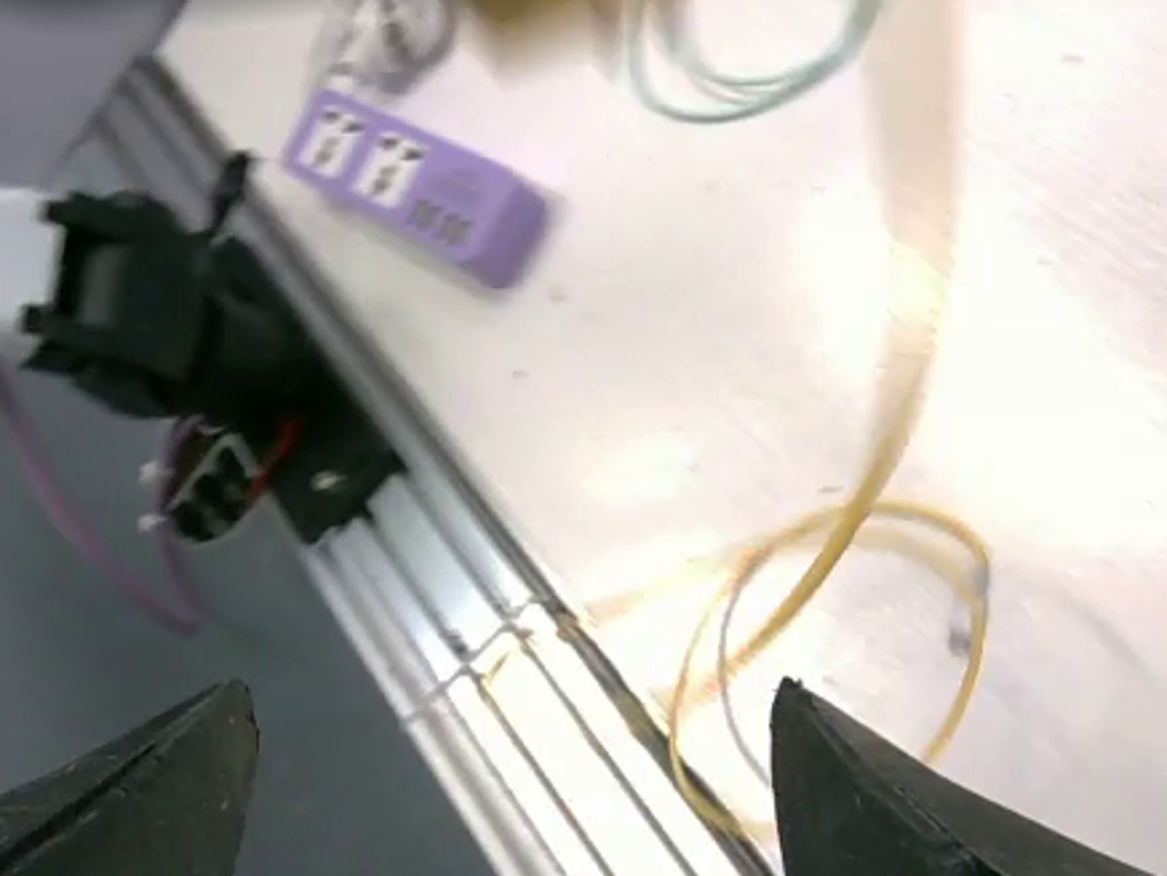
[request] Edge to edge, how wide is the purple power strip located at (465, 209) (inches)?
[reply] 1.9 inches.
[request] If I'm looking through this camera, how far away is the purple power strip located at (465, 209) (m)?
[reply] 0.487 metres.
